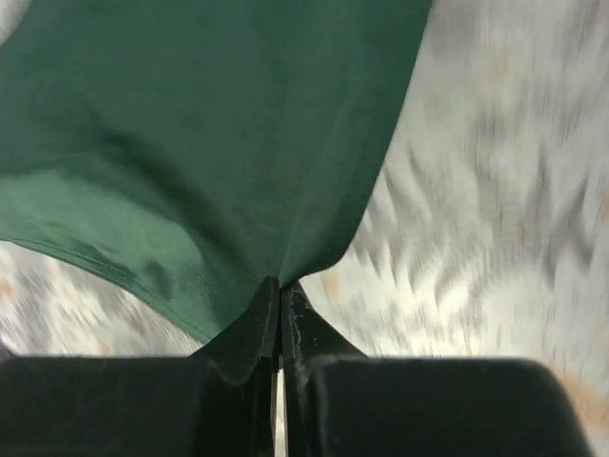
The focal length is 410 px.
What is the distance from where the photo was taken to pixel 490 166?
9.71 inches

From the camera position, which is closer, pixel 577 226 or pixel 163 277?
pixel 577 226

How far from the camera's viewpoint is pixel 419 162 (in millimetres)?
266

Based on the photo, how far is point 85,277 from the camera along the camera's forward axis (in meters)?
0.487

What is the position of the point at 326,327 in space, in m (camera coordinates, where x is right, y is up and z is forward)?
(0.005, -0.023, 0.094)

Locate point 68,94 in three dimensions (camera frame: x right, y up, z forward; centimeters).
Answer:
(-17.7, 10.0, 29.9)

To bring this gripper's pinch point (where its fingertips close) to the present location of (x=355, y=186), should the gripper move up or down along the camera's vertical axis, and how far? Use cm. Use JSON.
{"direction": "up", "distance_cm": 4.1}

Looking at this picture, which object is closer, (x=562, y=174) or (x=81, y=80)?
(x=562, y=174)

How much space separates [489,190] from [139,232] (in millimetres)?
227

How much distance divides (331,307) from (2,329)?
0.620m

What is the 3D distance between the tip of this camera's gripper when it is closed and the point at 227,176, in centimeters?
12.0

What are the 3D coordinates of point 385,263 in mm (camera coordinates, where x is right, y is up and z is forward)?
(56, -24, 288)

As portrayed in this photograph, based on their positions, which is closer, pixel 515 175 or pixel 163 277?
pixel 515 175

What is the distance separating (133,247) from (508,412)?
11.29 inches

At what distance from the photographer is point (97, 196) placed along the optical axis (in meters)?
0.286

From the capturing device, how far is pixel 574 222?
23.0 centimetres

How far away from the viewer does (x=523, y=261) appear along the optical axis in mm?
245

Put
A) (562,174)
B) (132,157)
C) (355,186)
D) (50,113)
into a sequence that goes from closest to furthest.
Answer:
(355,186) < (562,174) < (132,157) < (50,113)

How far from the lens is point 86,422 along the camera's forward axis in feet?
0.097

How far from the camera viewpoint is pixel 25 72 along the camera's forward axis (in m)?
0.316

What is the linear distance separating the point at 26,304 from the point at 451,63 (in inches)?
24.99

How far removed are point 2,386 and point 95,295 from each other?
510 mm

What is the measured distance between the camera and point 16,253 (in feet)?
1.881

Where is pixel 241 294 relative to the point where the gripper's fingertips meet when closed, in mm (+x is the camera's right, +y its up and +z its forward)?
(-30, -20, 98)

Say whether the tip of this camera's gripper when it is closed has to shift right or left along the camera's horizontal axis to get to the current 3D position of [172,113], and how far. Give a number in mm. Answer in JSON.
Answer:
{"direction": "left", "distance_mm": 78}

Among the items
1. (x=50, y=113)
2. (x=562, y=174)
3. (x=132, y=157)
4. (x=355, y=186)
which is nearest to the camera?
(x=355, y=186)

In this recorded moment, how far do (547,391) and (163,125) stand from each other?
273 mm
